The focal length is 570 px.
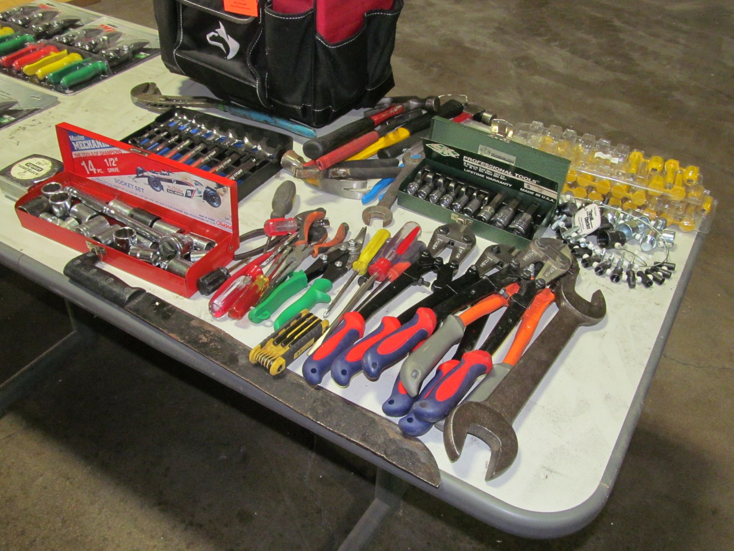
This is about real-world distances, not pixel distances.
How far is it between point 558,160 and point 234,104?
0.83 meters

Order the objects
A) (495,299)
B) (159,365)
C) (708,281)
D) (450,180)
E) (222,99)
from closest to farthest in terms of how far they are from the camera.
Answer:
(495,299) → (450,180) → (222,99) → (159,365) → (708,281)

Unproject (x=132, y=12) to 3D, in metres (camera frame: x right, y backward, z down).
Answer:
(-1.47, -3.59, -1.65)

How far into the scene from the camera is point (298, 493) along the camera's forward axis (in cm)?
158

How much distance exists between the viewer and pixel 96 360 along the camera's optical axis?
6.09ft

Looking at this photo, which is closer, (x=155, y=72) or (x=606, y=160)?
(x=606, y=160)

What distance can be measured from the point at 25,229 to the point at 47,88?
61 centimetres

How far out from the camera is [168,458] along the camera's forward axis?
5.32 ft

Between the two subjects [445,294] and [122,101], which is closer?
[445,294]

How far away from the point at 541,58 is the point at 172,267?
3.33 m

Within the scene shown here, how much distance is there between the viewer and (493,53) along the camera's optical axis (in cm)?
367

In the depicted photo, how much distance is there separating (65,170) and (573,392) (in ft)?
3.45

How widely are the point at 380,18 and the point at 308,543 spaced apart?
131cm

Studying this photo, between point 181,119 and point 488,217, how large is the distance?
2.52ft

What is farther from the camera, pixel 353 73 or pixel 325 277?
pixel 353 73

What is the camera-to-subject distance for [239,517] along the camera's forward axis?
152 cm

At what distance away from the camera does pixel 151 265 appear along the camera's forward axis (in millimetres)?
1001

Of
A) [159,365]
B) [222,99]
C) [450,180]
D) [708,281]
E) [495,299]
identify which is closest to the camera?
[495,299]

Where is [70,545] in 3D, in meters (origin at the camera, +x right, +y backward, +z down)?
(-0.75, -1.44, 0.68)

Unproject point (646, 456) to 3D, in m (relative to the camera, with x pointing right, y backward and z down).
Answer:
(0.85, -1.74, 0.55)

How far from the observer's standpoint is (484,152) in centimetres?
121

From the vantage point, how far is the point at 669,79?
357cm

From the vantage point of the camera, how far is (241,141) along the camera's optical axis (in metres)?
1.35
